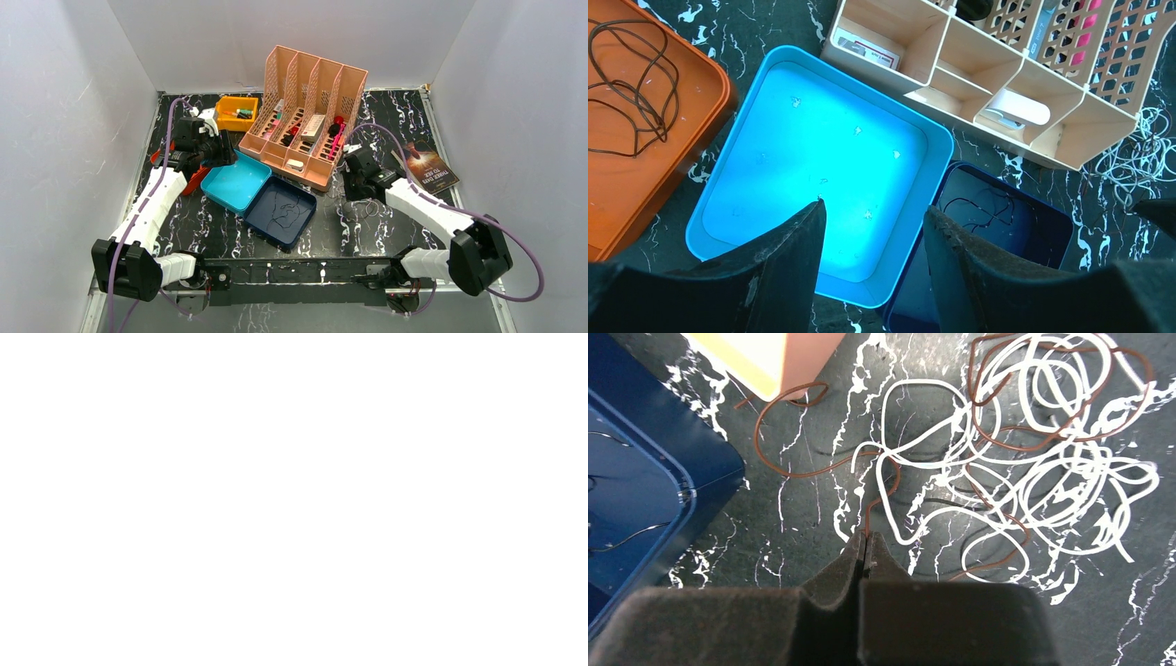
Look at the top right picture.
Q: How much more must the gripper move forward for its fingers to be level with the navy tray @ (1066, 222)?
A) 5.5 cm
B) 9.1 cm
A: B
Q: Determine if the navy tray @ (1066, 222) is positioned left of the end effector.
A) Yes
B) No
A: B
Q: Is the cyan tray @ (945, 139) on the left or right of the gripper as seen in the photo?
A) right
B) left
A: A
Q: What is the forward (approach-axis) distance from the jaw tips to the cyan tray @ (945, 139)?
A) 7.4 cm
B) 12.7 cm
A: B
